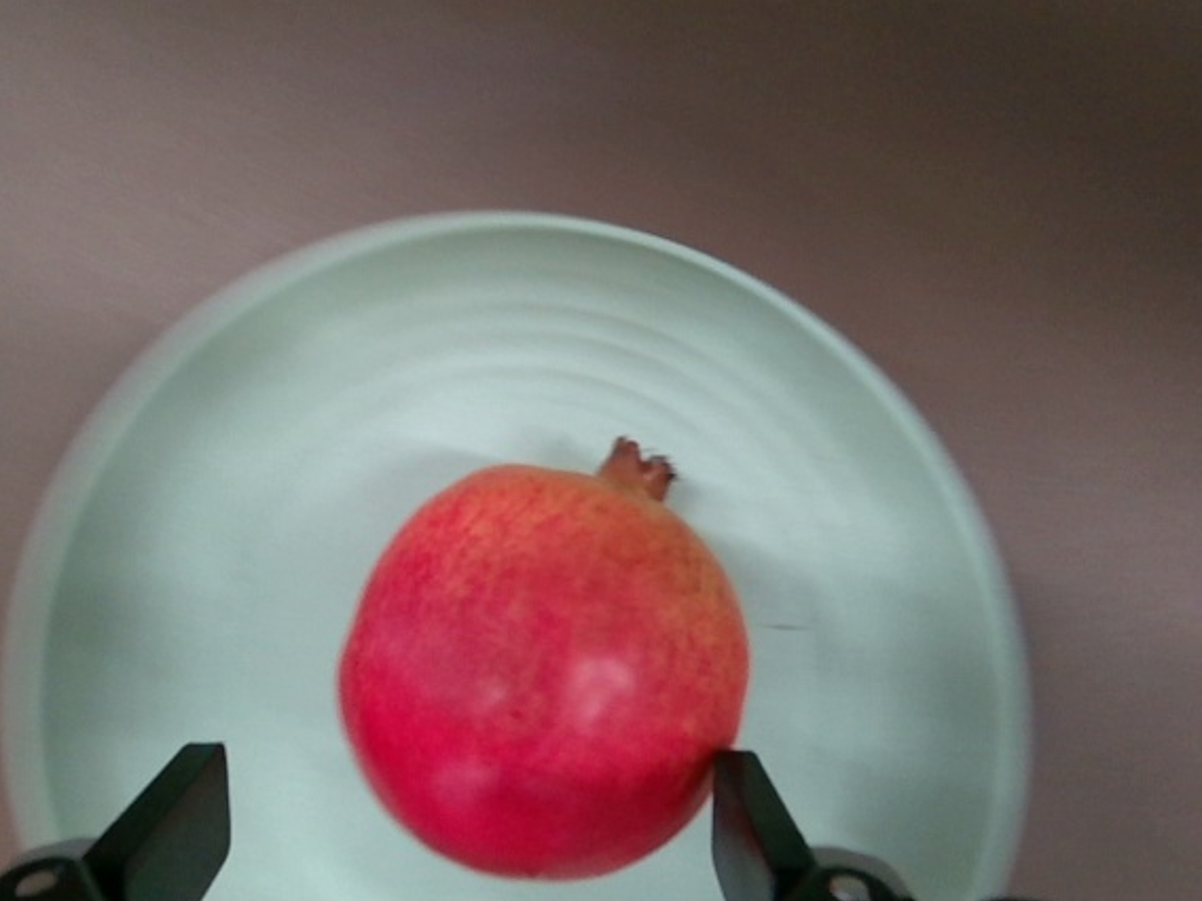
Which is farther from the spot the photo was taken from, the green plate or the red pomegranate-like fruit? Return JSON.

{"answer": "green plate"}

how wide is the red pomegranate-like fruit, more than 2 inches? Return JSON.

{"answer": true}

